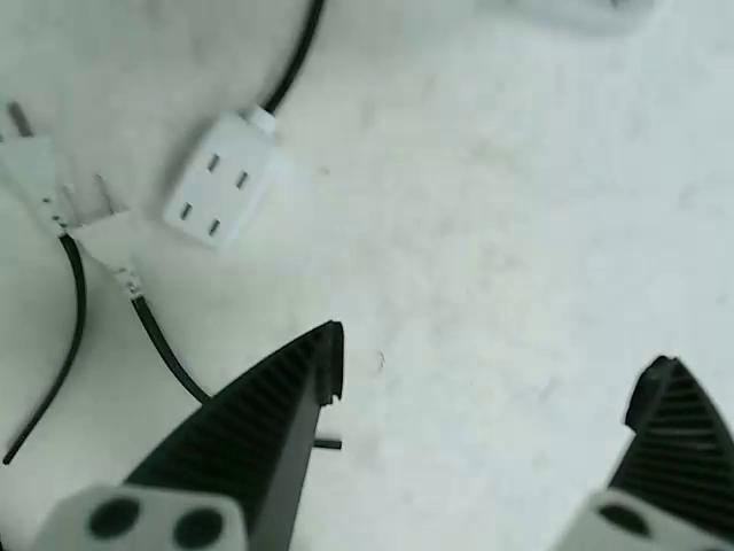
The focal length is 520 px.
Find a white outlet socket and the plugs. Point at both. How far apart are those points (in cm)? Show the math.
White outlet socket: pixel (224, 177), depth: about 21.9 cm
Plugs: pixel (41, 181), depth: about 22.3 cm
Offset in the image plane: about 7.8 cm
Depth offset = 22.3 - 21.9 = 0.4 cm
Straight-line distance = sqrt(offset in the image plane^2 + depth offset^2) = sqrt(7.8^2 + 0.4^2) = 7.8 cm
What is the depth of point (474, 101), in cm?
20.9
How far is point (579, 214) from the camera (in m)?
0.221
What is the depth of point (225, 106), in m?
0.212
